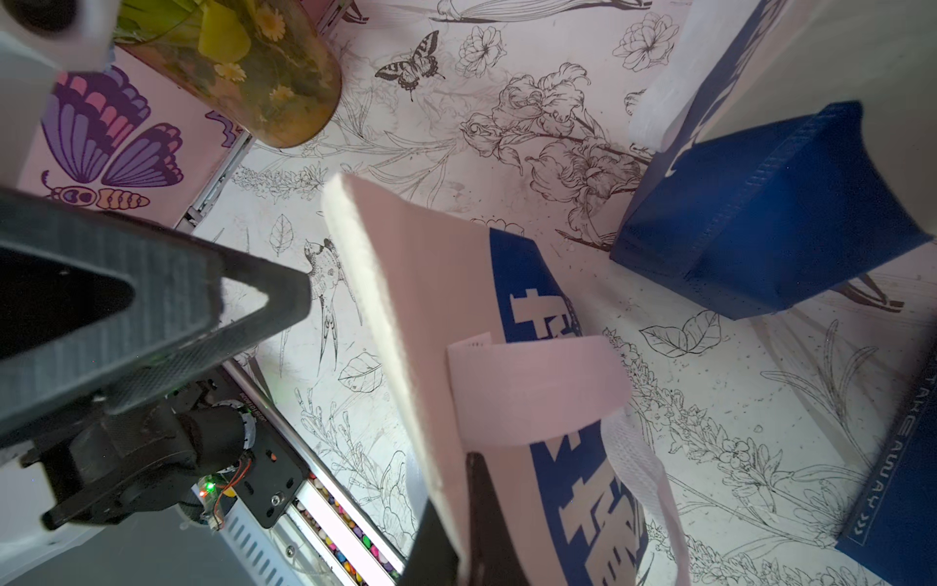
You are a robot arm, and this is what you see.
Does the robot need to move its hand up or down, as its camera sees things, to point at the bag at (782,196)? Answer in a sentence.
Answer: To point right at the bag at (782,196), the image-frame shift for the gripper is up.
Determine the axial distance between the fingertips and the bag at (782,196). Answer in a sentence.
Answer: The bag at (782,196) lies ahead of the gripper tips, along the gripper axis, by 11.0 centimetres.
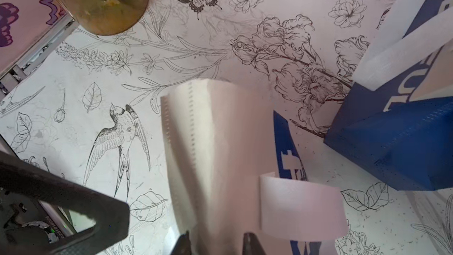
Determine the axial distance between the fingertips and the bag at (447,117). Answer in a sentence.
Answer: The bag at (447,117) lies ahead of the gripper tips, along the gripper axis, by 12.1 centimetres.
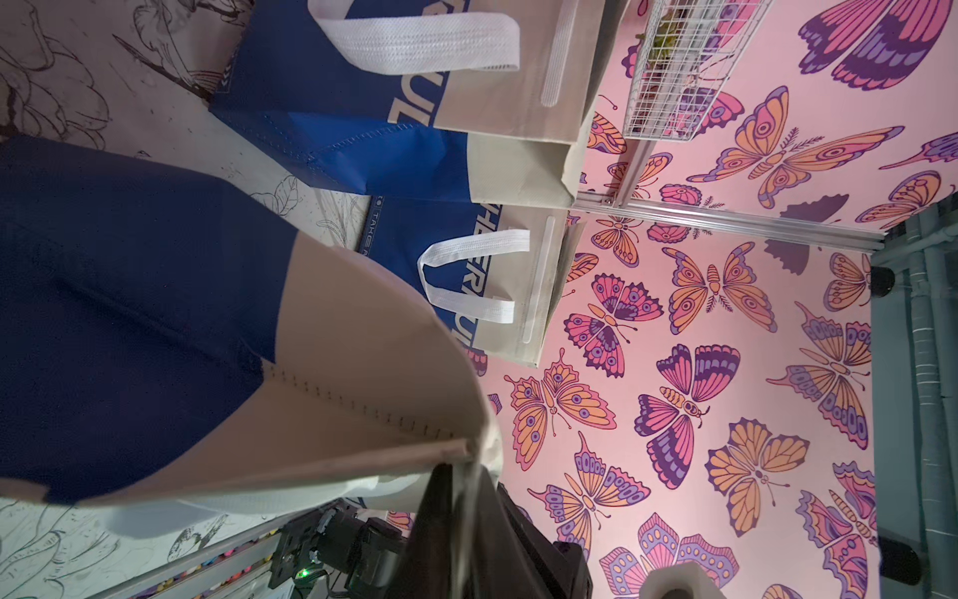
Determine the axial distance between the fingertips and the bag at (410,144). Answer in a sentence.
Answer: The bag at (410,144) lies ahead of the gripper tips, along the gripper axis, by 23.0 centimetres.
